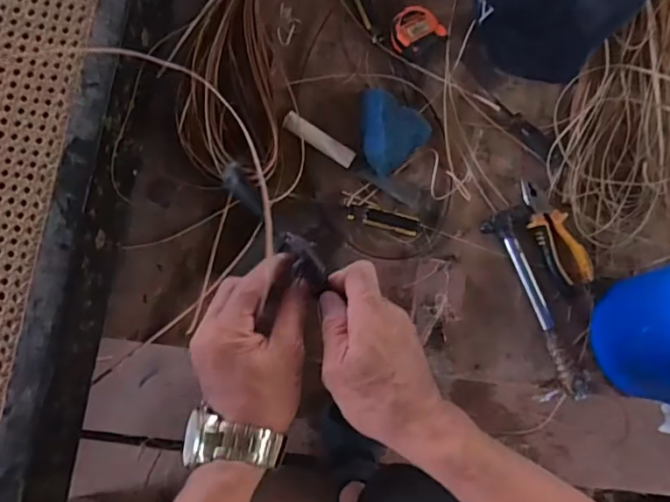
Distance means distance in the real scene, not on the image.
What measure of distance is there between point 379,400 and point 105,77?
41.1cm

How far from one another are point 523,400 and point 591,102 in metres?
0.754

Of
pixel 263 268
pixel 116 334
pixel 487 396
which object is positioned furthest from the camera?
pixel 487 396

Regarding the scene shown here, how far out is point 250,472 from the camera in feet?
1.153

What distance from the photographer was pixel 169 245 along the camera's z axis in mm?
620

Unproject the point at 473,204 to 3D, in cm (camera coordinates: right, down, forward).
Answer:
(17.2, -5.8, 64.1)

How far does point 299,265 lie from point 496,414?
0.972 metres

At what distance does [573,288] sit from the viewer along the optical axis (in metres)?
0.618

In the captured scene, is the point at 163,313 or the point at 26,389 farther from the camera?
the point at 163,313

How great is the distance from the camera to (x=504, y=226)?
625 mm

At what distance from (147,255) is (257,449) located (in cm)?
32.8

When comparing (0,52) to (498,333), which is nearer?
(0,52)

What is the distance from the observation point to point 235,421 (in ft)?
1.177

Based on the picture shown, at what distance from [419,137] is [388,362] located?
13.85 inches

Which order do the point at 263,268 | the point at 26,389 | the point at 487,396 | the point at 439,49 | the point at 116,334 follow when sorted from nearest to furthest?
the point at 263,268
the point at 26,389
the point at 116,334
the point at 439,49
the point at 487,396

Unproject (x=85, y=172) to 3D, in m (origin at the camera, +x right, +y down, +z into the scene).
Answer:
(-0.240, -0.076, 0.522)

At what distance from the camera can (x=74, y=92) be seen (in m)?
0.528

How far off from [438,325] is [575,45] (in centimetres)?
36.8

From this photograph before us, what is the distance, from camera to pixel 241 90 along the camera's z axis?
64.6cm

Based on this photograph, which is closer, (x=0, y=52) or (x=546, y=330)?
(x=0, y=52)

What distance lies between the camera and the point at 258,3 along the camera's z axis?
65.2 centimetres

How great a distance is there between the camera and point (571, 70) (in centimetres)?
62.5

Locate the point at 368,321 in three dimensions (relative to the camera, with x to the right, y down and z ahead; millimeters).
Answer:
(24, 49, 364)
